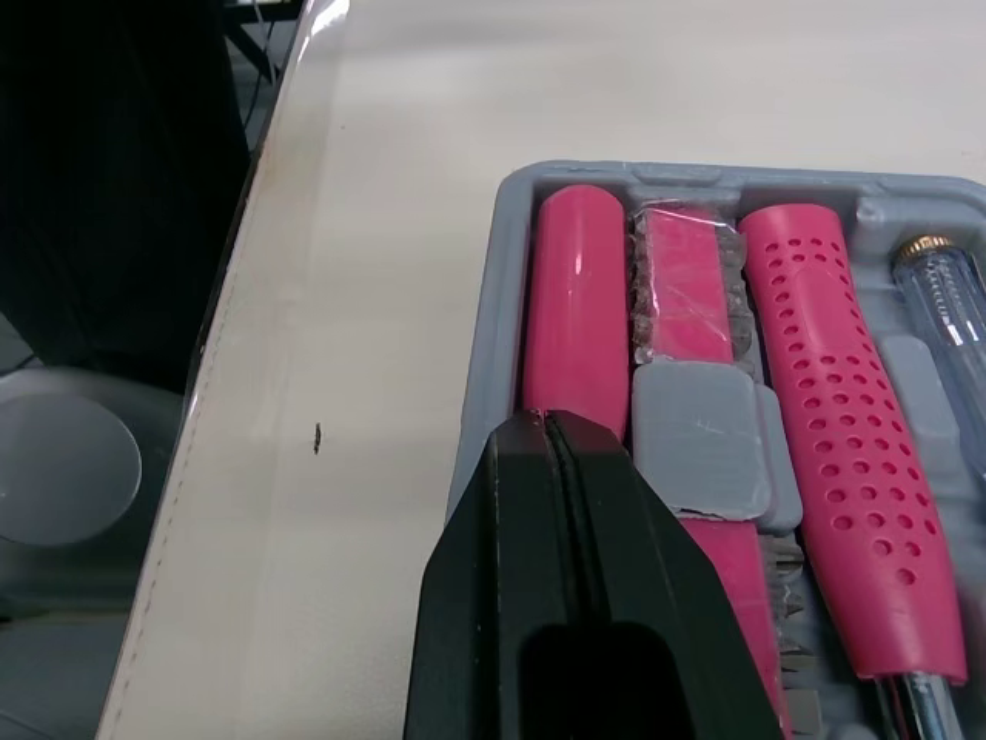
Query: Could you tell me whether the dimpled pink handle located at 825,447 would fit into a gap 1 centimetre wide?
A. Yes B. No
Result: B
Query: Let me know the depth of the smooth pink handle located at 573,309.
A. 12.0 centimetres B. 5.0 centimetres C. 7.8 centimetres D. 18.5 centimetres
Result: A
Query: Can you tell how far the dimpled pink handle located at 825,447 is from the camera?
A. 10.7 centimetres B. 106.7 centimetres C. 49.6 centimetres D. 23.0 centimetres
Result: A
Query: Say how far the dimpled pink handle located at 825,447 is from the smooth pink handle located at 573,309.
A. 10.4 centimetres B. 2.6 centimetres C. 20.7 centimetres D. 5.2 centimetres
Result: D
